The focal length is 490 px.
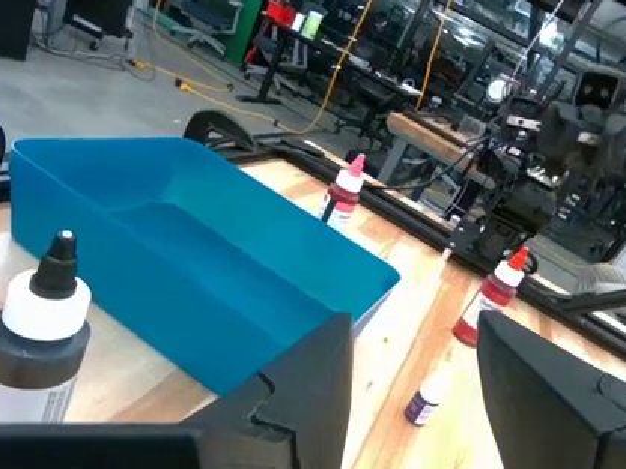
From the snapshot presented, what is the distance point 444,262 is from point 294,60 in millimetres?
3672

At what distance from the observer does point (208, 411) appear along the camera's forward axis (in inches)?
2.55

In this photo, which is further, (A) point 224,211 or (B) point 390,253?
(B) point 390,253

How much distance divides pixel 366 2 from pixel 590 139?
3.372m

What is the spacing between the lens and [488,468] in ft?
1.150

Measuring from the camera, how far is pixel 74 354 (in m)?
0.202

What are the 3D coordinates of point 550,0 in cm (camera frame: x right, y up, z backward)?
(161.0, 159.5, -317.4)

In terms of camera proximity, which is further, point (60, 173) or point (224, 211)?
point (224, 211)

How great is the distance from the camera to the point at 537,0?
10.509 ft

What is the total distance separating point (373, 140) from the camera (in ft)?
12.108

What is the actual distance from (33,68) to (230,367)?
328.0 cm

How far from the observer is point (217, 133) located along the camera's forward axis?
72.1 cm

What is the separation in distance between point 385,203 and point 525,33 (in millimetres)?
3113

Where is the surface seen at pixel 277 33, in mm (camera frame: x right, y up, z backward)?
(-261, 1568, -3925)

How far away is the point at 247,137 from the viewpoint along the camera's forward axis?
2.354 ft

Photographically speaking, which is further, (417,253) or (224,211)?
(417,253)

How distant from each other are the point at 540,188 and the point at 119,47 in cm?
401.2

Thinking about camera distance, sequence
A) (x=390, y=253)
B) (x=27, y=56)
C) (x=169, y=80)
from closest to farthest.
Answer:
(x=390, y=253) < (x=27, y=56) < (x=169, y=80)

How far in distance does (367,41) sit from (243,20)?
1.291 meters

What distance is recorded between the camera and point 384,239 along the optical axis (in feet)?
2.255

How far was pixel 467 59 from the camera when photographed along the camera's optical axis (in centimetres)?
324.3

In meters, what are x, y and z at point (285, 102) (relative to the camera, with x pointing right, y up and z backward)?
(-0.213, 1.079, -4.106)

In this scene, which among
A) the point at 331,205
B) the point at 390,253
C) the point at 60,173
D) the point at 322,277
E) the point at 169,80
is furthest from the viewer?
the point at 169,80
